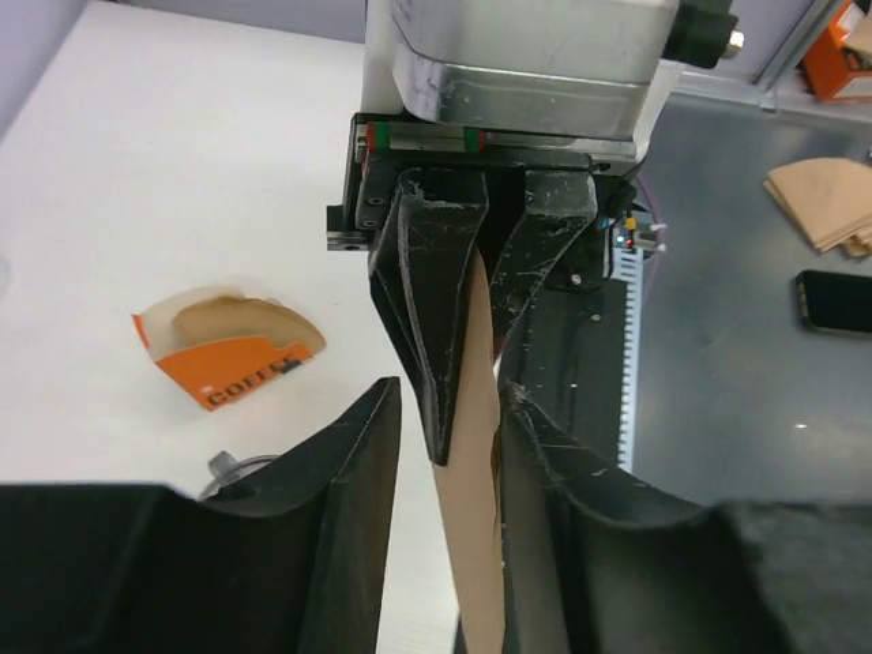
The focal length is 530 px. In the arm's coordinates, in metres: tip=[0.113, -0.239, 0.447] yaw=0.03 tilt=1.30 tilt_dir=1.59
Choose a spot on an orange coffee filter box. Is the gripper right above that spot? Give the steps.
Orange coffee filter box: pixel (222, 341)
Where the gripper would land: (445, 436)
Gap right in the picture ≈ -0.204 m
Gap up in the picture ≈ 0.146 m
Picture right, in the arm's axes = (cos(yaw), sin(yaw)) = (cos(0.03), sin(0.03)) = (1.000, 0.030)
Picture up, in the arm's axes = (-sin(yaw), cos(yaw)) = (-0.030, 1.000)
Move = gap right × picture right + gap up × picture up = -0.204 × (1.000, 0.030) + 0.146 × (-0.030, 1.000) = (-0.208, 0.140) m
Goal = tip + move = (0.113, -0.239) + (-0.208, 0.140) = (-0.095, -0.099) m
Distance to move = √((-0.208)² + 0.140²) = 0.251 m
Lined up (within 0.02 m)? 0.251 ≥ 0.02, so no
